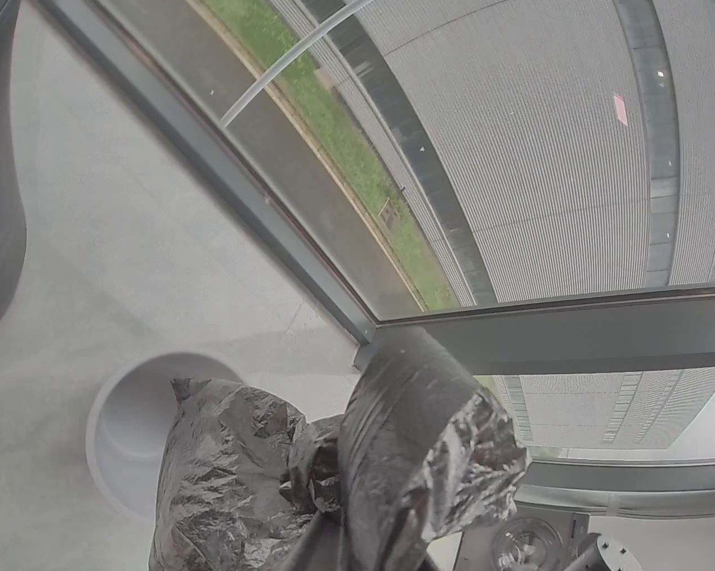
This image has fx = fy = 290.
I want to know how far the spot at pixel (123, 552) is from the camera. Tell me briefly.
Answer:
Roughly 28.9 cm.
Nearer to camera: the spot at pixel (123, 229), or the spot at pixel (293, 223)? Tell me briefly.
Answer:
Closer: the spot at pixel (123, 229)
Distance of the spot at pixel (164, 334) relative to the spot at pixel (540, 489)? Tell me briefly.
Answer:
I get 218.6 cm.
